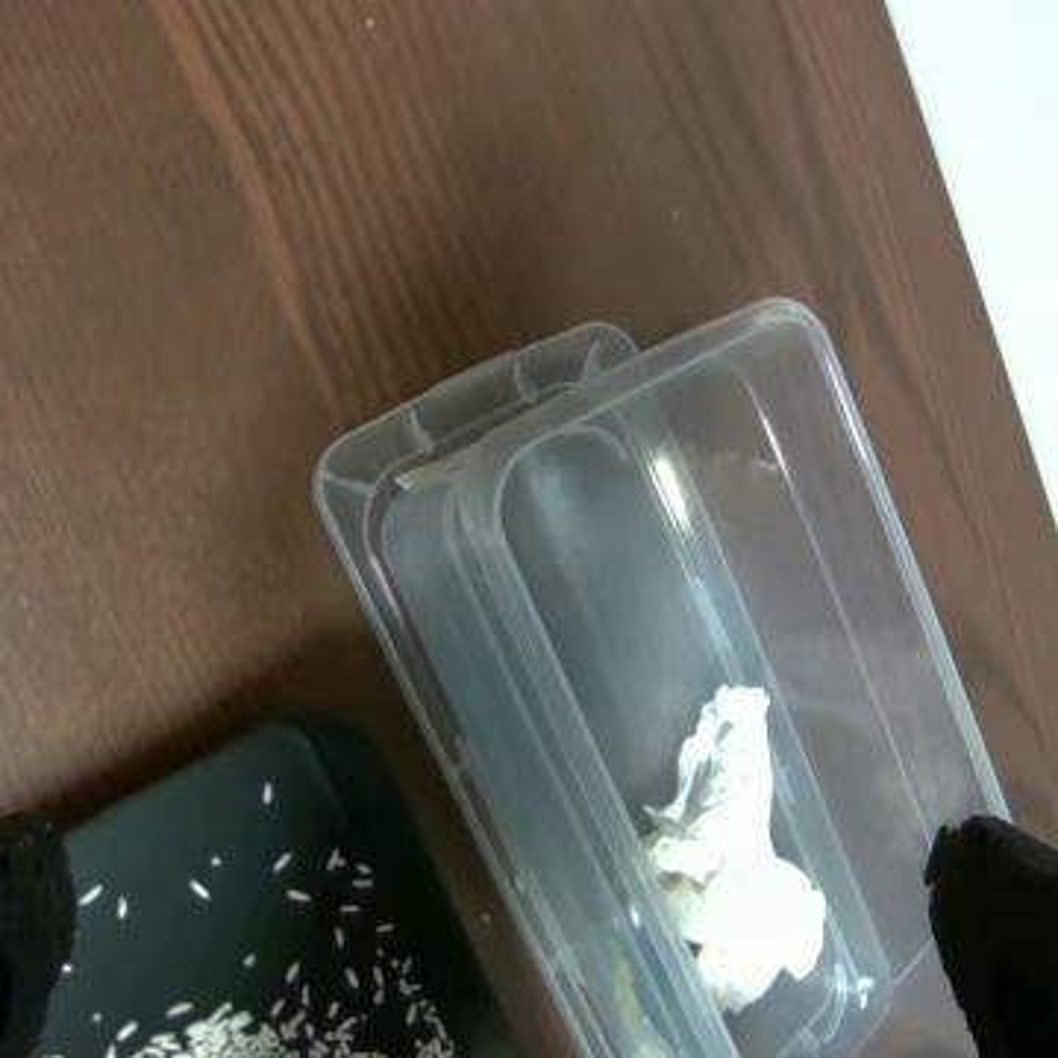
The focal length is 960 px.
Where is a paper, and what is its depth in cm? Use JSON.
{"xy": [745, 853], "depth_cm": 35.2}
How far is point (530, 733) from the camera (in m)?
0.272
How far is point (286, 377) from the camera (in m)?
0.318
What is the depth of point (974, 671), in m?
0.477
